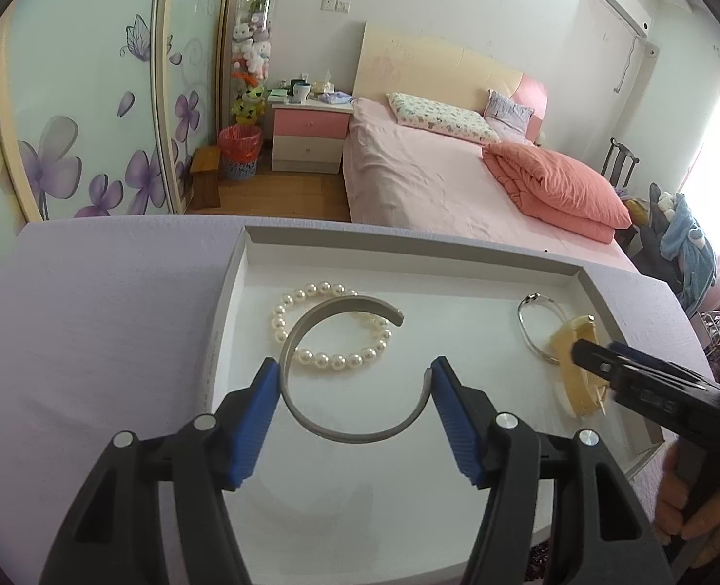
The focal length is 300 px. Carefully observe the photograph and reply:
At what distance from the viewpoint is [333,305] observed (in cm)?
13.9

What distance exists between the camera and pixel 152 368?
0.474ft

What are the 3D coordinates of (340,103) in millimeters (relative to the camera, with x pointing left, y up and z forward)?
(109, 1114, 1509)

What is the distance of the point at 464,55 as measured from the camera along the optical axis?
1.455 meters

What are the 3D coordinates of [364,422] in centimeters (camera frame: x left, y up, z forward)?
(-0.3, -7.1, 15.3)

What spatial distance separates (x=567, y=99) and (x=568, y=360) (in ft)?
9.148

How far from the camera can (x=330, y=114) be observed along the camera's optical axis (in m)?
1.487

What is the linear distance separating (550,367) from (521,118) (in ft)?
7.322

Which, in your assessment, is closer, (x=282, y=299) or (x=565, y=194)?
(x=282, y=299)

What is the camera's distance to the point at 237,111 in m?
1.493

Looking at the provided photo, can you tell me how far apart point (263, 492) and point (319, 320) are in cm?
9.2

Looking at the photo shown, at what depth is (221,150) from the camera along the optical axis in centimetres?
141.9

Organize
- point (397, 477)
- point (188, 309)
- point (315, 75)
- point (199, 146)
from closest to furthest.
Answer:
point (397, 477) → point (188, 309) → point (199, 146) → point (315, 75)

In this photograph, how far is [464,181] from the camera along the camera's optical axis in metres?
1.123

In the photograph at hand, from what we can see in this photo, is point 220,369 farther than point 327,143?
No

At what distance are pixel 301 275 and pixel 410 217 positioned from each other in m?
0.703

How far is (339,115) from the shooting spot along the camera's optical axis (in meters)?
1.495

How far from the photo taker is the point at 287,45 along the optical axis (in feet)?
4.457

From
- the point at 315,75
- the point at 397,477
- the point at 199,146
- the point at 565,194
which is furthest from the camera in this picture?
the point at 315,75

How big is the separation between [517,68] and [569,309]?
91.86 inches

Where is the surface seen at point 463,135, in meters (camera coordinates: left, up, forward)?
(-0.600, 0.900, 1.482)

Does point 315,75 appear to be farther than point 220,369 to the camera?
Yes

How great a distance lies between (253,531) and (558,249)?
3.977 feet
